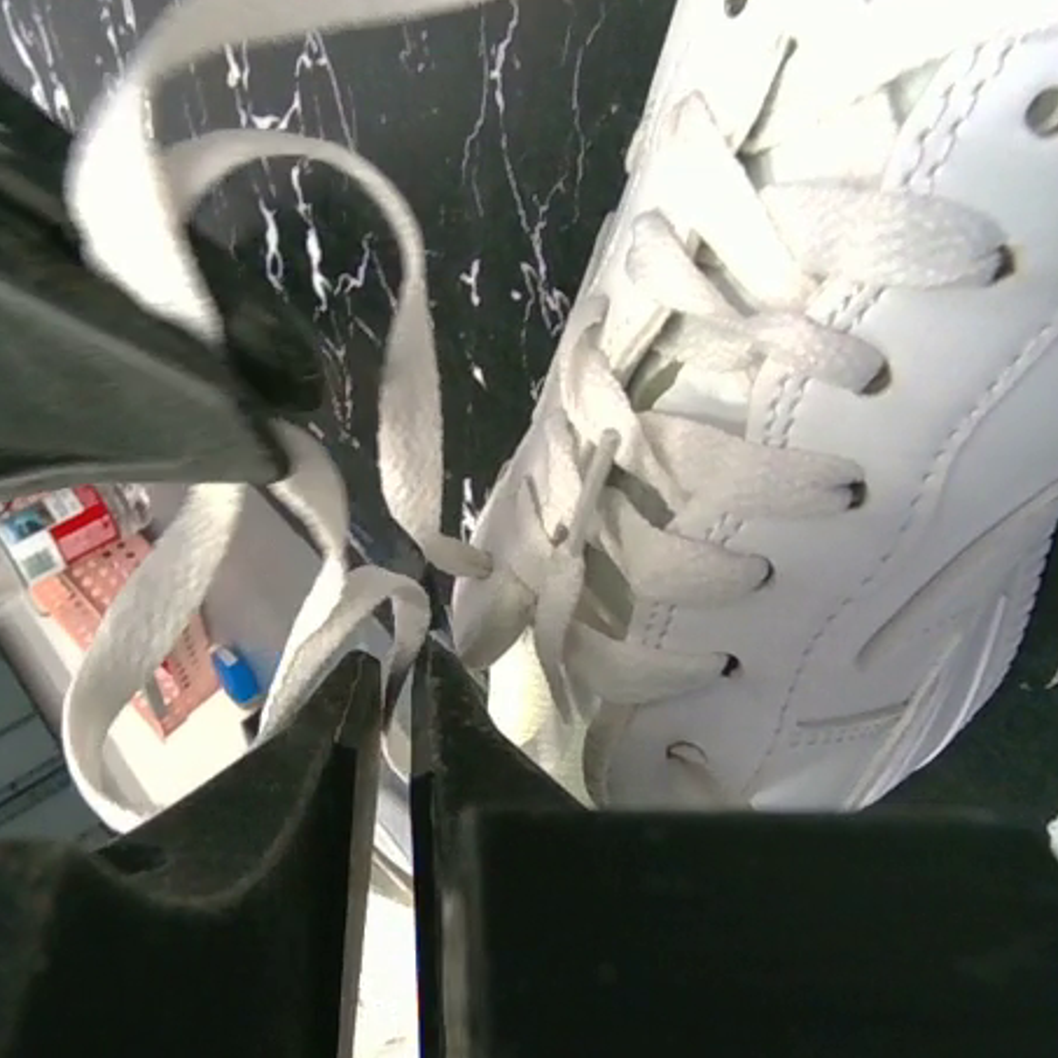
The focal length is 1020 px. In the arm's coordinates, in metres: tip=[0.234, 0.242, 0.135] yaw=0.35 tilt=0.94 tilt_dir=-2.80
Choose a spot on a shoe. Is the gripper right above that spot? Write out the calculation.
Shoe: pixel (991, 178)
Where the gripper would land: (902, 360)
Offset right in the picture: about 0.035 m
Offset up in the picture: about 0.081 m
Picture right, in the arm's axes = (cos(yaw), sin(yaw)) = (cos(0.35), sin(0.35)) = (0.939, 0.343)
Picture up, in the arm's axes = (-sin(yaw), cos(yaw)) = (-0.343, 0.939)
Move = offset right * picture right + offset up * picture up = 0.035 * (0.939, 0.343) + 0.081 * (-0.343, 0.939) = (0.005, 0.088) m
Goal = tip + move = (0.234, 0.242) + (0.005, 0.088) = (0.239, 0.330) m
Distance to move = sqrt(0.005^2 + 0.088^2) = 0.088 m
Lined up (within 0.02 m)? 0.088 >= 0.02, so no
